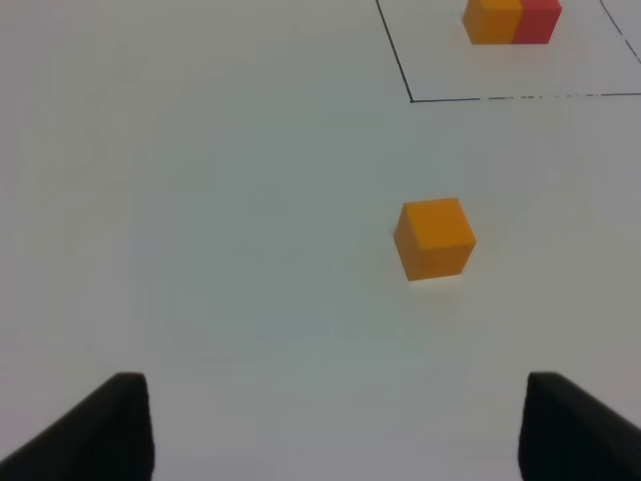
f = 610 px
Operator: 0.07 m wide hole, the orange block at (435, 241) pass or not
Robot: Yes
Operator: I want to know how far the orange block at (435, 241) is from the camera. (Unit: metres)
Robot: Around 0.359 m
